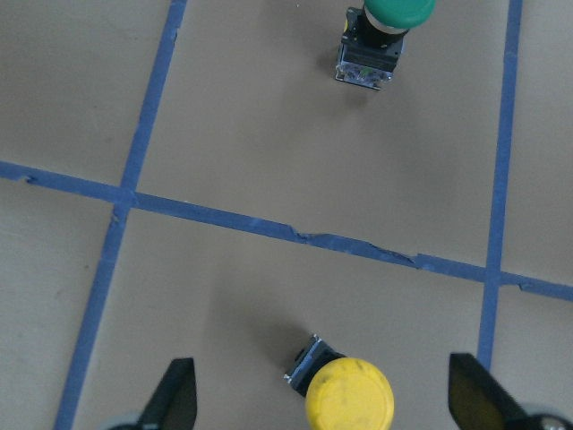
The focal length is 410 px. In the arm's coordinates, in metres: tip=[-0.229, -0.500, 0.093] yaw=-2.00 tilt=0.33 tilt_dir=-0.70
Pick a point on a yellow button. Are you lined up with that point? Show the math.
Yellow button: at (349, 406)
Going straight down, the gripper lands at: (296, 347)
Error right in the image ≈ 0.017 m
Error up in the image ≈ -0.021 m
Image right, in the arm's axes = (cos(yaw), sin(yaw)) = (cos(-2.00), sin(-2.00)) = (-0.416, -0.909)
Image up, in the arm's axes = (-sin(yaw), cos(yaw)) = (0.909, -0.416)
Move = error right · image right + error up · image up = 0.017 · (-0.416, -0.909) + (-0.021) · (0.909, -0.416) = (-0.026, -0.007) m
Goal = tip + move = (-0.229, -0.500) + (-0.026, -0.007) = (-0.255, -0.507) m
Distance to move = √((-0.026)² + (-0.007)²) = 0.027 m
Lined up (within 0.02 m)? 0.027 ≥ 0.02, so no
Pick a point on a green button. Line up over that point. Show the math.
Green button: at (385, 27)
Going straight down, the gripper lands at: (296, 347)
Error right in the image ≈ 0.044 m
Error up in the image ≈ 0.165 m
Image right, in the arm's axes = (cos(yaw), sin(yaw)) = (cos(-2.00), sin(-2.00)) = (-0.416, -0.909)
Image up, in the arm's axes = (-sin(yaw), cos(yaw)) = (0.909, -0.416)
Move = error right · image right + error up · image up = 0.044 · (-0.416, -0.909) + 0.165 · (0.909, -0.416) = (0.132, -0.109) m
Goal = tip + move = (-0.229, -0.500) + (0.132, -0.109) = (-0.097, -0.609) m
Distance to move = √(0.132² + (-0.109)²) = 0.171 m
Lined up before the move (within 0.02 m)? 0.171 ≥ 0.02, so no
